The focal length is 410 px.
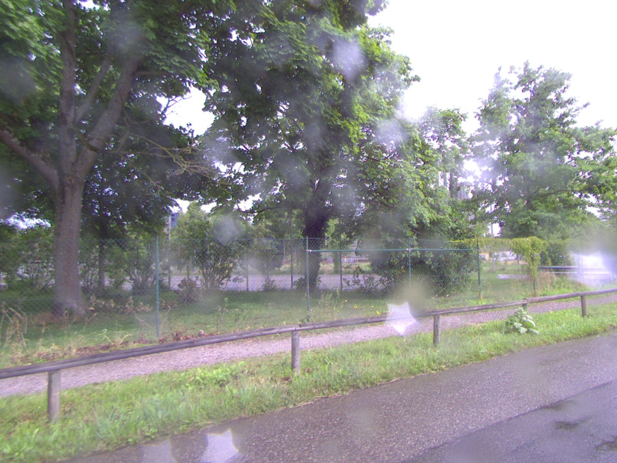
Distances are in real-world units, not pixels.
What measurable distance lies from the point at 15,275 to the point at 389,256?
87.8 feet

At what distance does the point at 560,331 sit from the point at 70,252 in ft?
35.9

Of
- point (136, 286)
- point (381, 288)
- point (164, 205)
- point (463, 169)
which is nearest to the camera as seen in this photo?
point (381, 288)

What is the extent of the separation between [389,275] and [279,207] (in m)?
6.83

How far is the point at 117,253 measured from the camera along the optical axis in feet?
77.0

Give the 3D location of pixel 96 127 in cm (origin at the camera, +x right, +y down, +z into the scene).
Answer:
(-524, -247, 1030)

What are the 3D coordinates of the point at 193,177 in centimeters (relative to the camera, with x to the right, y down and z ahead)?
(-380, -171, 1369)

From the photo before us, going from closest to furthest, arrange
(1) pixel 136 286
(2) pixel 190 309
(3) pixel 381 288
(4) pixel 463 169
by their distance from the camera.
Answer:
(2) pixel 190 309
(3) pixel 381 288
(1) pixel 136 286
(4) pixel 463 169

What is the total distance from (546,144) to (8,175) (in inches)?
916

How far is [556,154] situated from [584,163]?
62.2 inches

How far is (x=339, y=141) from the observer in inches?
414

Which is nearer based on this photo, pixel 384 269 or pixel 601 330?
pixel 601 330

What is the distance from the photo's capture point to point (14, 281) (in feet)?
89.5

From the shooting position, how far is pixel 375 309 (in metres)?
9.43

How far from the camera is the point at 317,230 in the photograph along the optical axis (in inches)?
675

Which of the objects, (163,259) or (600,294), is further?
(163,259)

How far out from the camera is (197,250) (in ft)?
62.3

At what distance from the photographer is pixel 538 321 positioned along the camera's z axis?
7.64m

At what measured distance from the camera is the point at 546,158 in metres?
17.8

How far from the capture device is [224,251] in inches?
782

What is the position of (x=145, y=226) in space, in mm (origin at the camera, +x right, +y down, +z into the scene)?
(-7229, -196, 18427)

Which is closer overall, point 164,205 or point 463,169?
point 164,205

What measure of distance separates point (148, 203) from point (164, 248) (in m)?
5.31
